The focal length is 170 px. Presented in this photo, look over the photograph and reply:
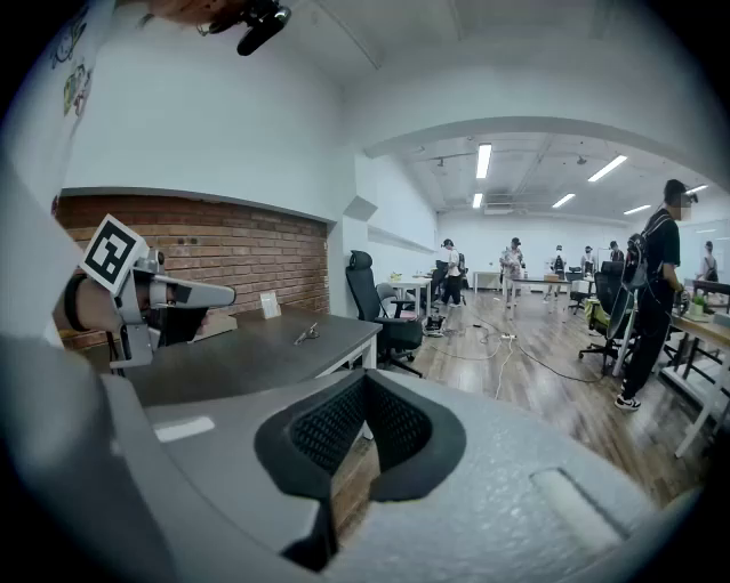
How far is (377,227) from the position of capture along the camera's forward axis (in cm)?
204.2

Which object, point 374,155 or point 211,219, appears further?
point 374,155

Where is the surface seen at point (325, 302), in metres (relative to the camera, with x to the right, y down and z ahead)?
(-0.372, 0.107, 1.588)

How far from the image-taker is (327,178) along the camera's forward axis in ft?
4.208

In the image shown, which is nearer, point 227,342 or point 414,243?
point 227,342

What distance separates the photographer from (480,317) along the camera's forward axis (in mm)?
2885

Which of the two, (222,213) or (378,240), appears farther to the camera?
(378,240)

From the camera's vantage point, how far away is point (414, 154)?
2.534 meters

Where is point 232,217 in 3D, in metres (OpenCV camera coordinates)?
(-0.784, -0.438, 0.833)

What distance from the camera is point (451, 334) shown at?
2.323m

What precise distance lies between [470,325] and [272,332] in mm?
2857

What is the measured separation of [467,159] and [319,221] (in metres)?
3.161

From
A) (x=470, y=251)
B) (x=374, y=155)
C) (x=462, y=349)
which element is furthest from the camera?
(x=470, y=251)

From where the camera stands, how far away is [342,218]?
1429 millimetres

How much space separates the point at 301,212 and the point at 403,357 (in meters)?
1.699

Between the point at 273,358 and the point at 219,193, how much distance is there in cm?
84.7

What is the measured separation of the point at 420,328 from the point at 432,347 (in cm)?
71.4

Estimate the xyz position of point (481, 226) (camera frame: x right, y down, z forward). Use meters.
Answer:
(3.599, -2.003, 4.585)

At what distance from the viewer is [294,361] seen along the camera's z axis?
485mm

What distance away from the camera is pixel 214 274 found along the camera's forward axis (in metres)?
0.787

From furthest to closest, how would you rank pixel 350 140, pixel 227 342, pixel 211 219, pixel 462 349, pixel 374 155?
pixel 462 349
pixel 374 155
pixel 350 140
pixel 211 219
pixel 227 342

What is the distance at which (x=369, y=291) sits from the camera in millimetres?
1597

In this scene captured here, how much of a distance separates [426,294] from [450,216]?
11.695 ft
